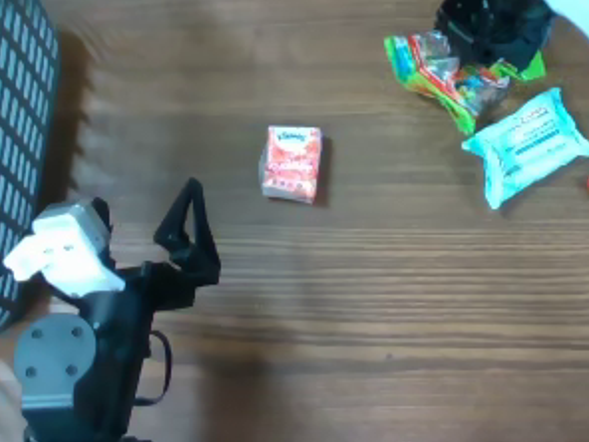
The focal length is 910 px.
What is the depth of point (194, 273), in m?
0.734
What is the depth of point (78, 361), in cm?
60.5
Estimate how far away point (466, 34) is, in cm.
84.7
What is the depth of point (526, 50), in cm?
85.9
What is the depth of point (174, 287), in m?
0.718
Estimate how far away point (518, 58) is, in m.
0.853
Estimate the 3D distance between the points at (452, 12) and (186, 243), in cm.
32.6
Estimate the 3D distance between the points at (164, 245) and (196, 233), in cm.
4.9
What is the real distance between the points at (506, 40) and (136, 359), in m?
0.427
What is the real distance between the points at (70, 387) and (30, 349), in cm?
4.1
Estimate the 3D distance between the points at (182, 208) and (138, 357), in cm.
12.1
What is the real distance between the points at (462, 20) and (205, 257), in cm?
32.1
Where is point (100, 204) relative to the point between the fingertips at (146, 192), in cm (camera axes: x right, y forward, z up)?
-4.4, 1.5, -1.1
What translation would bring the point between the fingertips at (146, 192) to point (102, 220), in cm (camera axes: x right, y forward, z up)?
-4.2, 1.4, -2.5
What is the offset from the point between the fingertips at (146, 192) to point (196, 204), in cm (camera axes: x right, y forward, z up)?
4.9, -2.7, -0.9
